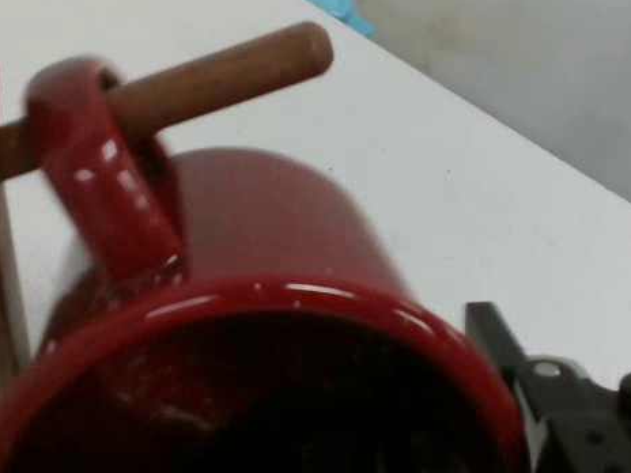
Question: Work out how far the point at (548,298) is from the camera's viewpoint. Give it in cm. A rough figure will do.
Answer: about 49 centimeters

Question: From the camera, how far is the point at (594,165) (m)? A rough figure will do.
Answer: about 0.96 meters

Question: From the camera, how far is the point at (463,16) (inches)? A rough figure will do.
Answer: about 36 inches

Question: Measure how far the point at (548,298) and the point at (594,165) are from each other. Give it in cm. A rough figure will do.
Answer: about 52 centimeters

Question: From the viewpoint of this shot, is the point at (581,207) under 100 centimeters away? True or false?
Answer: true

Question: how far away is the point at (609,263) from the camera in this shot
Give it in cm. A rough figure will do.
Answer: about 52 centimeters

